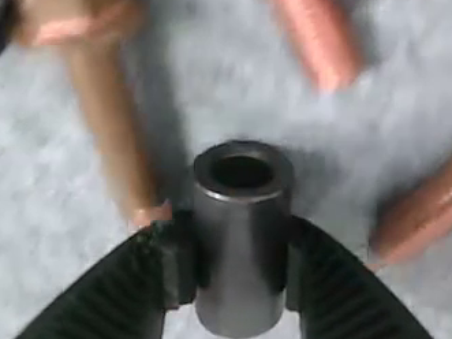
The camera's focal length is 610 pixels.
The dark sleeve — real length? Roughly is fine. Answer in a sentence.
From one end to the other, the dark sleeve is roughly 0.04 meters.
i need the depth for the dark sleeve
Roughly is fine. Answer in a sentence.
In camera coordinates, the dark sleeve has a depth of 0.10 meters.
